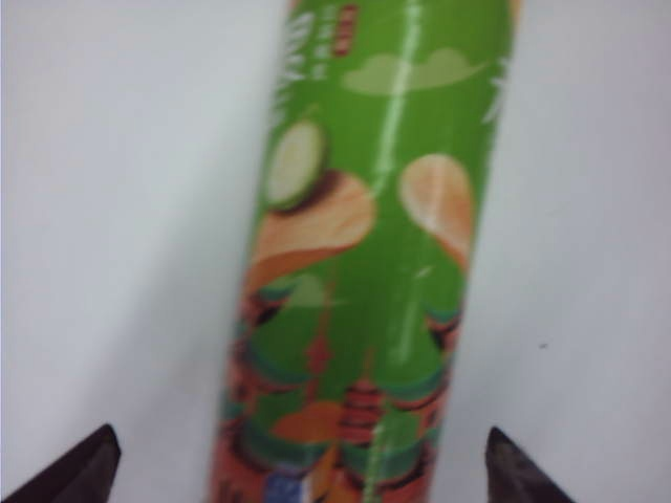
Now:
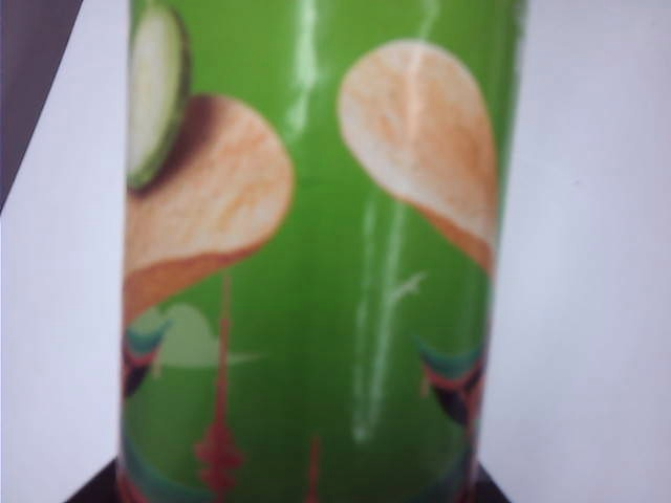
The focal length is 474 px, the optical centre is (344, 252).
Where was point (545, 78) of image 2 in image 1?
out of view
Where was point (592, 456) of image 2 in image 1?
[622, 265]
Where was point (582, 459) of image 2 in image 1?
[610, 267]
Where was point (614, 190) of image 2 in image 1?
out of view
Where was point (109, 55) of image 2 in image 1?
out of view
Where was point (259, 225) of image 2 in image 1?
moved
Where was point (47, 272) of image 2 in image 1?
out of view
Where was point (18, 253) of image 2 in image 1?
out of view
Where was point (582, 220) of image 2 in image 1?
out of view
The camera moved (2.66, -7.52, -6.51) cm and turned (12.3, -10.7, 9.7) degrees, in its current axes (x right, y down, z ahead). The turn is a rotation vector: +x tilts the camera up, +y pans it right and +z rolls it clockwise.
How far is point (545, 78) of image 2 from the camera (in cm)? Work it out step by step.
Match in image 1: out of view, so can't triangulate
Depth: about 25.7 cm
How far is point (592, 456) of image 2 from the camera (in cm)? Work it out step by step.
Match in image 1: (622, 265)
Lens distortion: small
With the camera's turn undone = (622, 265) rotated by (-12.3, 10.7, -9.7) degrees = (772, 314)
Parallax in x = 772 - 592 = 180 px
Pixels from centre = 772 - 344 = 428 px
Depth = (focal length * move right - pixels from centre * move ahead) / parallax = (474 * 2.66 - 428 * (-6.51)) / 180 = (1260.84 - (-2786.28)) / 180 = 4047.12 / 180 = 22.5 cm
